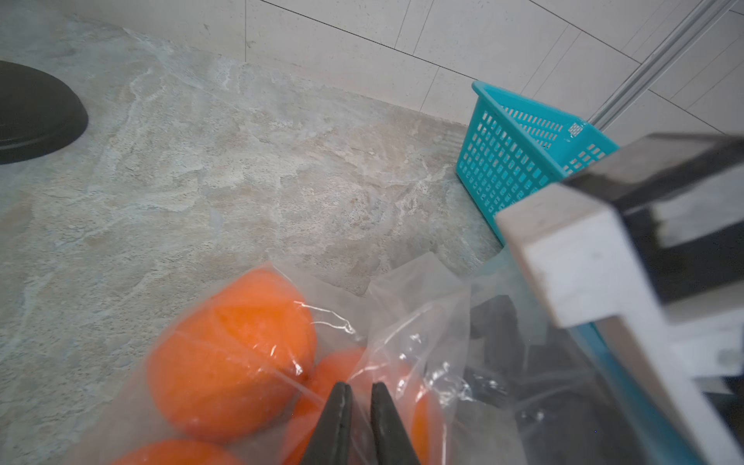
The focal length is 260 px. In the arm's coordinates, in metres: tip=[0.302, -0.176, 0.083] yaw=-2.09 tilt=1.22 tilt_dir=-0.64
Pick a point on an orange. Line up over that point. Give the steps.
Orange: at (200, 362)
Spot straight below the gripper: (356, 395)
Error right in the image ≈ -0.066 m
Error up in the image ≈ 0.019 m
Image right, in the arm's axes = (cos(yaw), sin(yaw)) = (cos(-2.09), sin(-2.09)) = (-0.496, -0.868)
Image up, in the arm's axes = (-sin(yaw), cos(yaw)) = (0.868, -0.496)
Move = error right · image right + error up · image up = -0.066 · (-0.496, -0.868) + 0.019 · (0.868, -0.496) = (0.049, 0.048) m
New position = tip + move = (0.302, -0.176) + (0.049, 0.048) = (0.351, -0.128) m
Length of the move = √(0.049² + 0.048²) = 0.069 m
Lined up before moving (within 0.02 m)? 0.069 ≥ 0.02, so no
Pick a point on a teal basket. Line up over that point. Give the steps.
Teal basket: at (528, 144)
Spot straight below the gripper: (356, 395)
Error right in the image ≈ 0.167 m
Error up in the image ≈ 0.216 m
Image right, in the arm's axes = (cos(yaw), sin(yaw)) = (cos(-2.09), sin(-2.09)) = (-0.496, -0.868)
Image up, in the arm's axes = (-sin(yaw), cos(yaw)) = (0.868, -0.496)
Move = error right · image right + error up · image up = 0.167 · (-0.496, -0.868) + 0.216 · (0.868, -0.496) = (0.105, -0.252) m
New position = tip + move = (0.302, -0.176) + (0.105, -0.252) = (0.407, -0.428) m
Length of the move = √(0.105² + (-0.252)²) = 0.273 m
Lined up before moving (within 0.02 m)? 0.273 ≥ 0.02, so no
